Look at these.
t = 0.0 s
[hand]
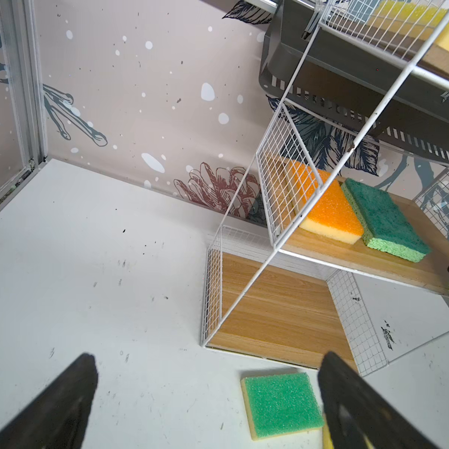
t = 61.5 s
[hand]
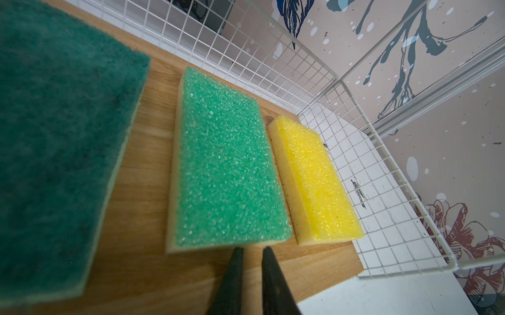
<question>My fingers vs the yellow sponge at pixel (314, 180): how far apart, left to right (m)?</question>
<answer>Right: 0.057 m</answer>
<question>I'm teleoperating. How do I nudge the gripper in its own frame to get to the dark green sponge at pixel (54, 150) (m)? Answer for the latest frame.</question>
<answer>Left: 0.067 m; up: 0.061 m; back: 0.006 m</answer>
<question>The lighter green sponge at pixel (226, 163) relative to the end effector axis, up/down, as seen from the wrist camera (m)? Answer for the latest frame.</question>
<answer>Up: 0.036 m</answer>
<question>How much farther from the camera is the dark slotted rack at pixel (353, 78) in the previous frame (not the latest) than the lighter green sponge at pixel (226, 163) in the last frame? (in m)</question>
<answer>0.235 m</answer>
